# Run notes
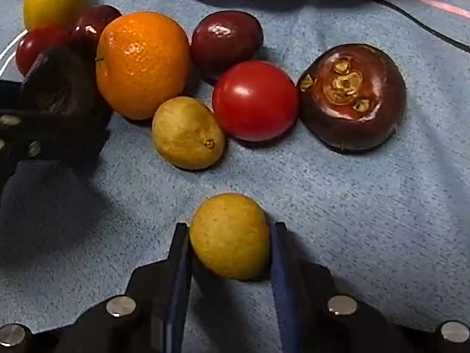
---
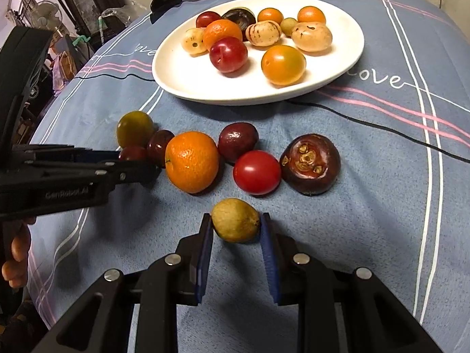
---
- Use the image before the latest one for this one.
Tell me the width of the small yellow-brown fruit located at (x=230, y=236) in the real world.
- 2.4 cm
